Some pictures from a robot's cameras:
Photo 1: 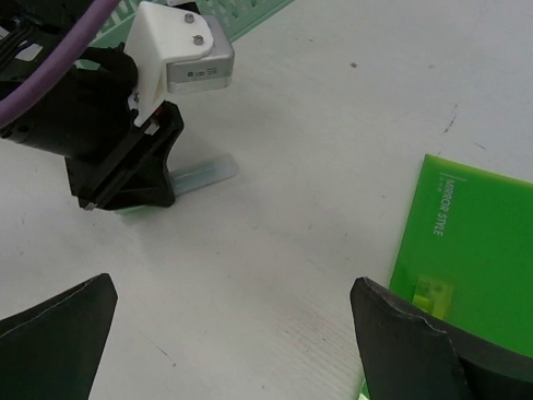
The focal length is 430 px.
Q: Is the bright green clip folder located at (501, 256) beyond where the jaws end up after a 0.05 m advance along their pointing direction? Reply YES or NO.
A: YES
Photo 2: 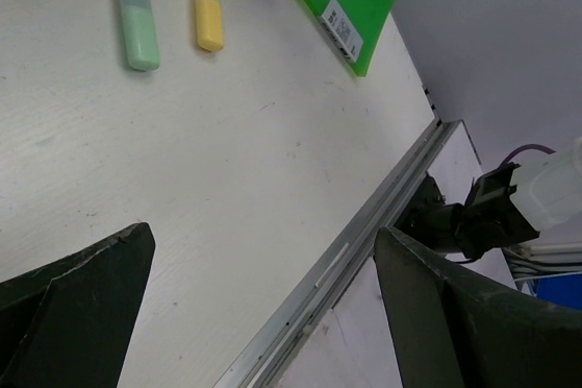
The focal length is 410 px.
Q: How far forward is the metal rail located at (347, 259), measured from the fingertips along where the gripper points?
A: 0.141 m
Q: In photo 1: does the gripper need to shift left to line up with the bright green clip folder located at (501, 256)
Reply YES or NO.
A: NO
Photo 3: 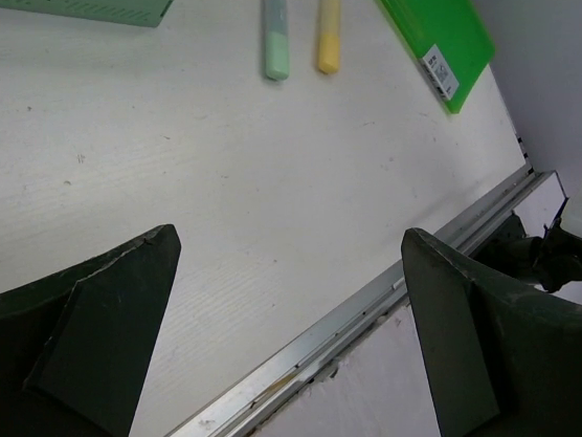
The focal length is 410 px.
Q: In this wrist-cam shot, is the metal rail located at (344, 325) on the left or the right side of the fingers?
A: Right
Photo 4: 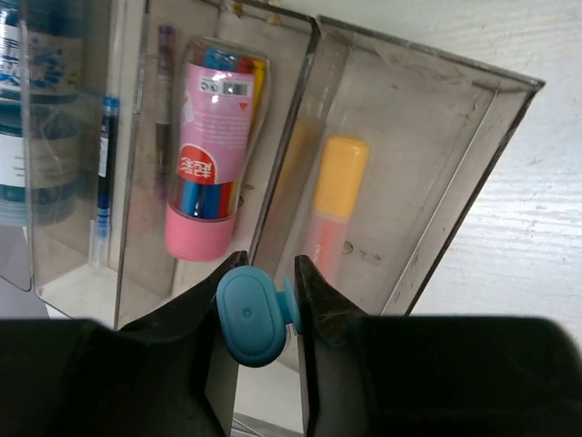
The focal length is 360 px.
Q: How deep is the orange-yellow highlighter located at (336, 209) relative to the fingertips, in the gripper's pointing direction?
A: 0.050 m
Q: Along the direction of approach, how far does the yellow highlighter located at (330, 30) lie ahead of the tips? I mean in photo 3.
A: 0.338 m
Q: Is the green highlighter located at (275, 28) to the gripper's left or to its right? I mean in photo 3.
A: Left
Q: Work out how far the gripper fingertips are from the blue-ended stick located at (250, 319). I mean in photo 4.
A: 0.058 m
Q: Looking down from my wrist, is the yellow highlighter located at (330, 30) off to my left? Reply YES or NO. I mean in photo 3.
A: NO
